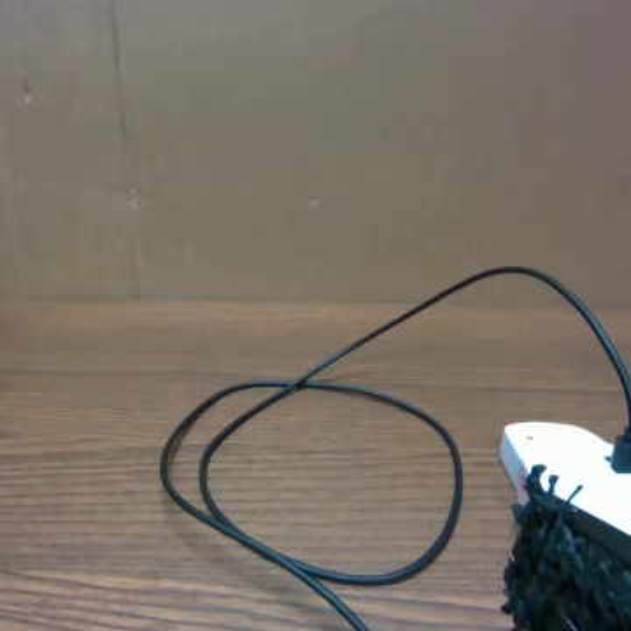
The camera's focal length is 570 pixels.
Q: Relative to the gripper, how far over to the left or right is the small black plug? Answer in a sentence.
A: Centering the tool tip on the small black plug calls for a sideways translation of 8 in right.
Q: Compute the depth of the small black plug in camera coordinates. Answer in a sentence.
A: The camera is separated from the small black plug by 11 in.
